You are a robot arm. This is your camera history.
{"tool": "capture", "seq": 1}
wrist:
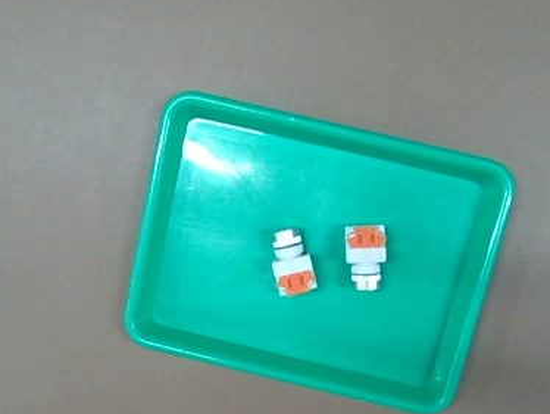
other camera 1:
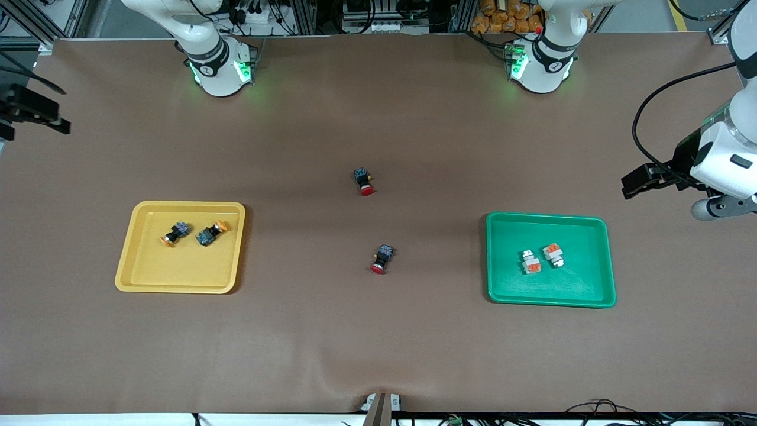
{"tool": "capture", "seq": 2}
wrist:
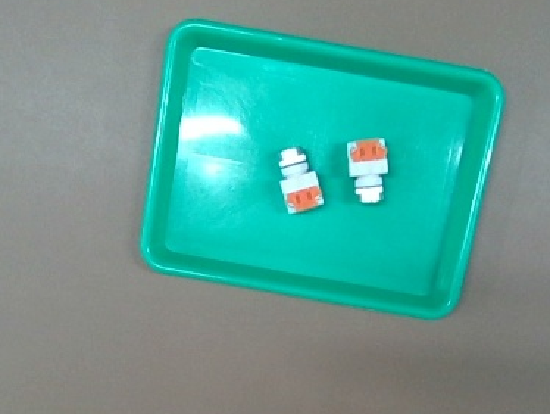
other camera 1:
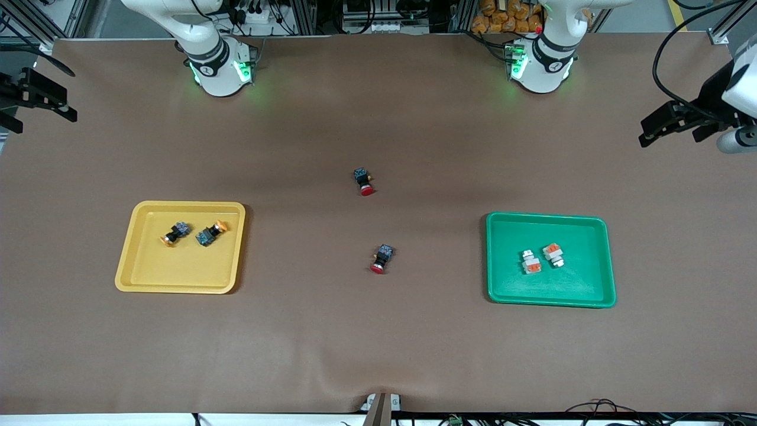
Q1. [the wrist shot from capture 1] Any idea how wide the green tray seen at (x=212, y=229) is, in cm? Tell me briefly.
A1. The real-world width of the green tray seen at (x=212, y=229) is close to 33.8 centimeters.

